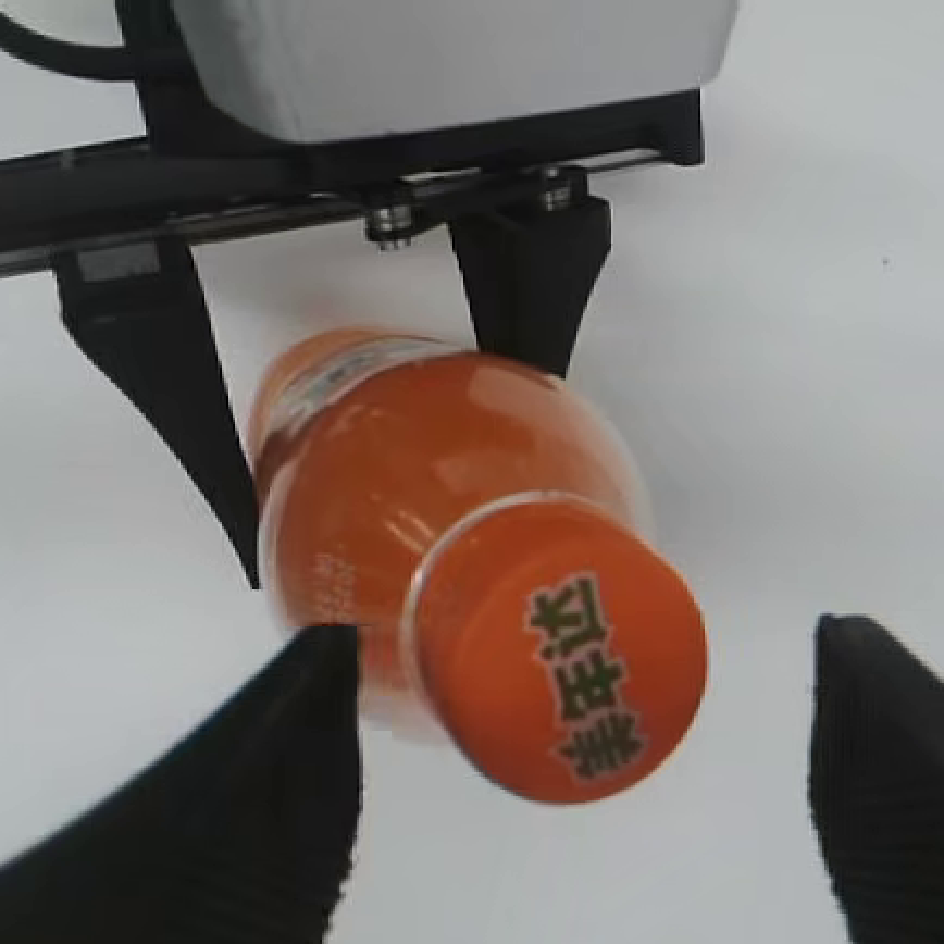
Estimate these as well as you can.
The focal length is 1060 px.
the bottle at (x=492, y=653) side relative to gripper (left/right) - Left.
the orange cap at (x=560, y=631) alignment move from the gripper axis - Left by 0.004 m and up by 0.016 m.
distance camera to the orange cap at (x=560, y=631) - 0.106 m.
